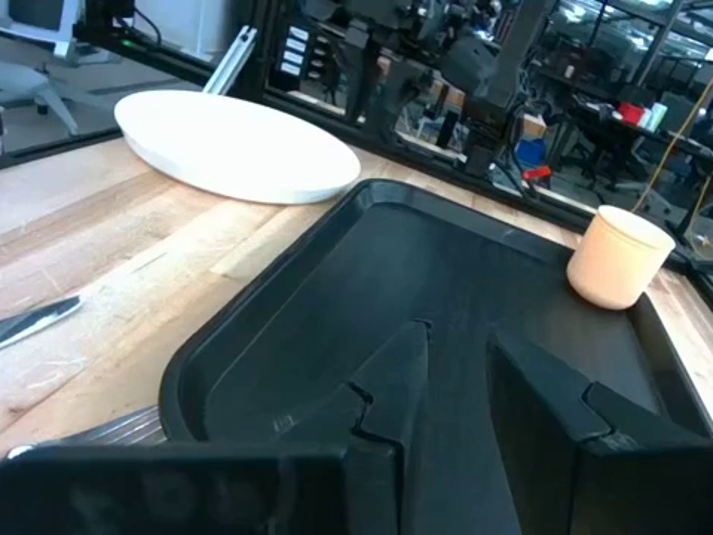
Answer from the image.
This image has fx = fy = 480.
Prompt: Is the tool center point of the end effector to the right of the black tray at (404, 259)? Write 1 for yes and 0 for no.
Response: 1

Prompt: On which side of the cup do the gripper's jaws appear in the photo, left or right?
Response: left

